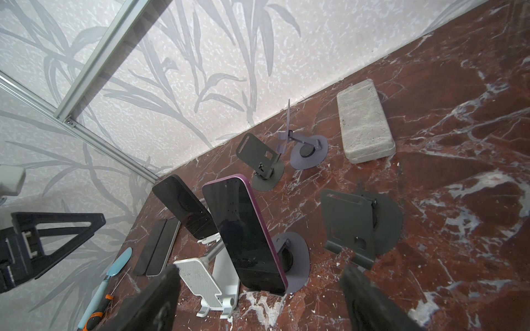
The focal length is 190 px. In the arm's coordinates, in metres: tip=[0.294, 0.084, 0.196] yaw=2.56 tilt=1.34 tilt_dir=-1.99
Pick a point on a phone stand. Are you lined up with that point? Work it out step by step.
Phone stand: at (254, 153)
Going straight down, the gripper lands at: (361, 330)
Error right in the picture ≈ -0.086 m
Error up in the picture ≈ 0.255 m
Picture right, in the arm's axes = (cos(yaw), sin(yaw)) = (cos(2.56), sin(2.56)) = (-0.836, 0.549)
Picture up, in the arm's axes = (-sin(yaw), cos(yaw)) = (-0.549, -0.836)
Move = error right · picture right + error up · picture up = -0.086 · (-0.836, 0.549) + 0.255 · (-0.549, -0.836) = (-0.068, -0.260) m
Goal = tip + move = (0.294, 0.084) + (-0.068, -0.260) = (0.226, -0.176) m
Length of the move = √((-0.068)² + (-0.260)²) = 0.269 m
Lined up (within 0.02 m)? 0.269 ≥ 0.02, so no
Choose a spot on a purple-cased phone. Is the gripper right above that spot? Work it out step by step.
Purple-cased phone: at (238, 176)
Going straight down, the gripper lands at: (361, 330)
Error right in the picture ≈ -0.042 m
Error up in the picture ≈ 0.104 m
Picture right, in the arm's axes = (cos(yaw), sin(yaw)) = (cos(2.56), sin(2.56)) = (-0.836, 0.549)
Picture up, in the arm's axes = (-sin(yaw), cos(yaw)) = (-0.549, -0.836)
Move = error right · picture right + error up · picture up = -0.042 · (-0.836, 0.549) + 0.104 · (-0.549, -0.836) = (-0.022, -0.110) m
Goal = tip + move = (0.294, 0.084) + (-0.022, -0.110) = (0.272, -0.026) m
Length of the move = √((-0.022)² + (-0.110)²) = 0.112 m
Lined up (within 0.02 m)? 0.112 ≥ 0.02, so no
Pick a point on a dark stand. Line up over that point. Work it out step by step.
Dark stand: at (363, 217)
Going straight down, the gripper lands at: (361, 330)
Error right in the picture ≈ 0.050 m
Error up in the picture ≈ 0.076 m
Picture right, in the arm's axes = (cos(yaw), sin(yaw)) = (cos(2.56), sin(2.56)) = (-0.836, 0.549)
Picture up, in the arm's axes = (-sin(yaw), cos(yaw)) = (-0.549, -0.836)
Move = error right · picture right + error up · picture up = 0.050 · (-0.836, 0.549) + 0.076 · (-0.549, -0.836) = (-0.084, -0.036) m
Goal = tip + move = (0.294, 0.084) + (-0.084, -0.036) = (0.210, 0.048) m
Length of the move = √((-0.084)² + (-0.036)²) = 0.091 m
Lined up to begin with (within 0.02 m)? 0.091 ≥ 0.02, so no
